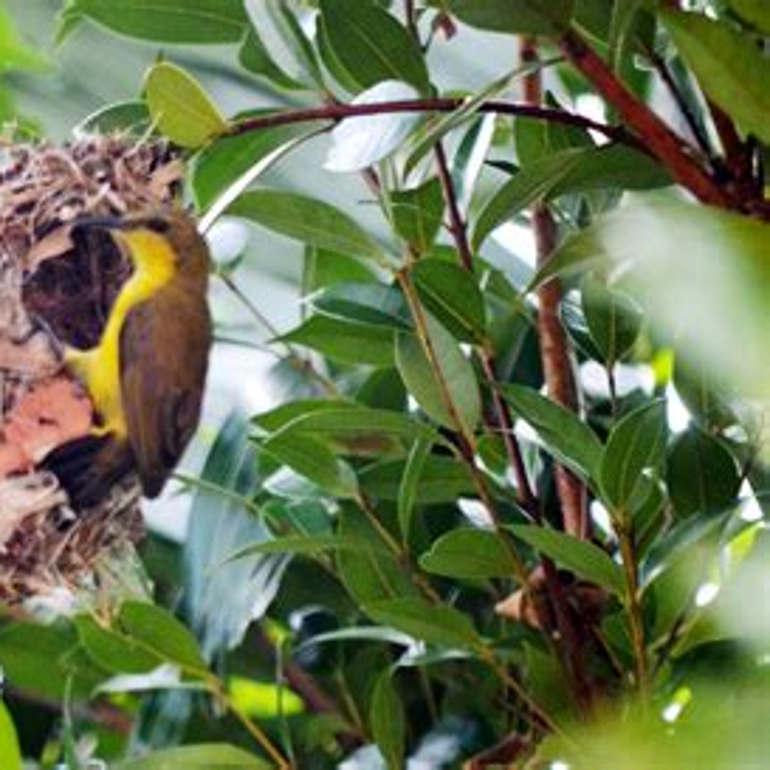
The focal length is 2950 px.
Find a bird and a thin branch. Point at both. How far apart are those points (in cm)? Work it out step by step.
Bird: pixel (142, 359), depth ≈ 85.0 cm
Thin branch: pixel (432, 108), depth ≈ 77.5 cm
Gap across the image ≈ 10.0 cm
Depth gap = 85.0 - 77.5 = 7.5 cm
Distance = √(gap across the image² + depth gap²) = √(10.0² + 7.5²) = 12.5 cm
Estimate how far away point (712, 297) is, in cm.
64.1
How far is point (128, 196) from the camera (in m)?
0.861
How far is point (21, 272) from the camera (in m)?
0.864
